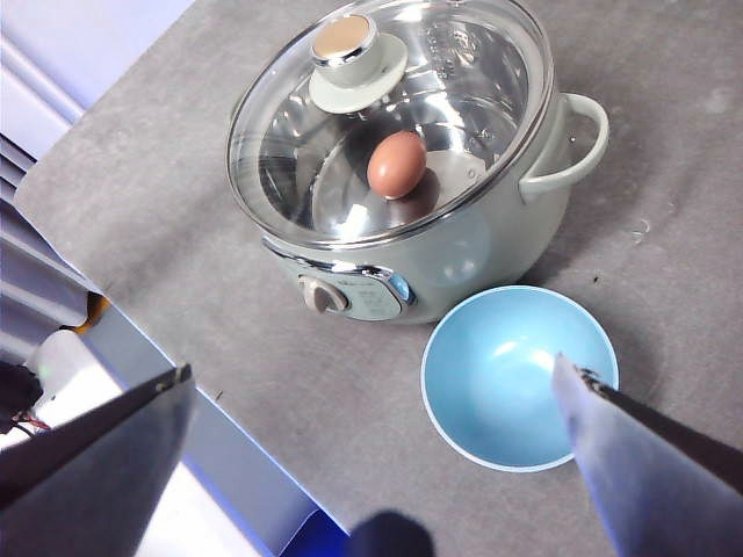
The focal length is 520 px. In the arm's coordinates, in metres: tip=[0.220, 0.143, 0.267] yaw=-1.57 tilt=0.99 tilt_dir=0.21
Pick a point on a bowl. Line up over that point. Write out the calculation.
Bowl: at (516, 376)
Spot straight below the gripper: (499, 529)
Gap right in the image ~ 0.026 m
Gap up in the image ~ 0.095 m
Image right, in the arm's axes = (cos(yaw), sin(yaw)) = (cos(-1.57), sin(-1.57)) = (0.001, -1.000)
Image up, in the arm's axes = (-sin(yaw), cos(yaw)) = (1.000, 0.001)
Move = gap right * image right + gap up * image up = 0.026 * (0.001, -1.000) + 0.095 * (1.000, 0.001) = (0.095, -0.026) m
Target = tip + move = (0.220, 0.143) + (0.095, -0.026) = (0.315, 0.117) m
Length of the move = sqrt(0.095**2 + (-0.026)**2) = 0.098 m
Lined up before moving (within 0.02 m)? 0.098 >= 0.02, so no
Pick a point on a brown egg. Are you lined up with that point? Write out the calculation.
Brown egg: at (396, 163)
Spot straight below the gripper: (499, 529)
Gap right in the image ~ -0.036 m
Gap up in the image ~ 0.242 m
Image right, in the arm's axes = (cos(yaw), sin(yaw)) = (cos(-1.57), sin(-1.57)) = (0.001, -1.000)
Image up, in the arm's axes = (-sin(yaw), cos(yaw)) = (1.000, 0.001)
Move = gap right * image right + gap up * image up = -0.036 * (0.001, -1.000) + 0.242 * (1.000, 0.001) = (0.242, 0.036) m
Target = tip + move = (0.220, 0.143) + (0.242, 0.036) = (0.462, 0.179) m
Length of the move = sqrt(0.242**2 + 0.036**2) = 0.245 m
Lined up (within 0.02 m)? 0.245 >= 0.02, so no
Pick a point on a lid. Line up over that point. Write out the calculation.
Lid: at (464, 70)
Spot straight below the gripper: (499, 529)
Gap right in the image ~ 0.025 m, after correcting for the viewing angle (in raw pixels, the point is left of the landing spot)
Gap up in the image ~ 0.296 m
Image right, in the arm's axes = (cos(yaw), sin(yaw)) = (cos(-1.57), sin(-1.57)) = (0.001, -1.000)
Image up, in the arm's axes = (-sin(yaw), cos(yaw)) = (1.000, 0.001)
Move = gap right * image right + gap up * image up = 0.025 * (0.001, -1.000) + 0.296 * (1.000, 0.001) = (0.296, -0.025) m
Target = tip + move = (0.220, 0.143) + (0.296, -0.025) = (0.516, 0.118) m
Length of the move = sqrt(0.296**2 + (-0.025)**2) = 0.297 m
Lined up before moving (within 0.02 m)? 0.297 >= 0.02, so no
